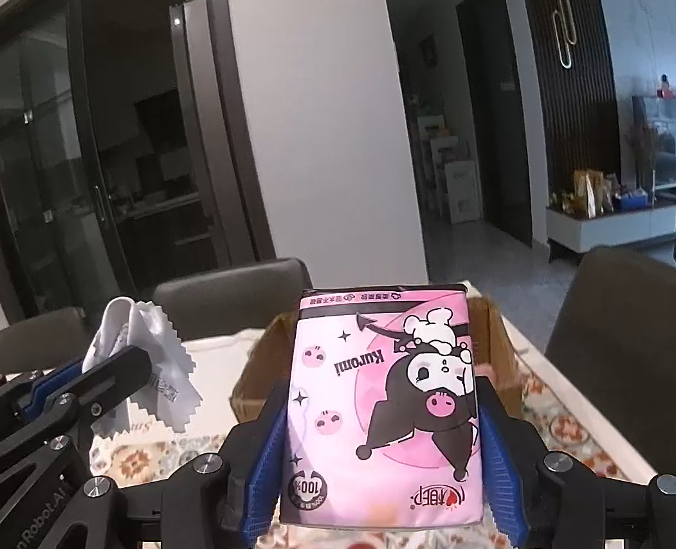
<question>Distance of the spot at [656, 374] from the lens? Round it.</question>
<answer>1 ft.</answer>
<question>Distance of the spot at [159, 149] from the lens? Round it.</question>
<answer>11 ft.</answer>
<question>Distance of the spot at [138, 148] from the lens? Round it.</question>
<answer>11 ft.</answer>
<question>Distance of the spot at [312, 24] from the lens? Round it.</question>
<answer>4 ft.</answer>
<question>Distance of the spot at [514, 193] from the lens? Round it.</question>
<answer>9 ft.</answer>
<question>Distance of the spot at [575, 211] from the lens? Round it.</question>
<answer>7 ft.</answer>
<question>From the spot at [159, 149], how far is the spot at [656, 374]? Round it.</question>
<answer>13 ft.</answer>
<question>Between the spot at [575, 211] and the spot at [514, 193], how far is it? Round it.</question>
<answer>3 ft.</answer>
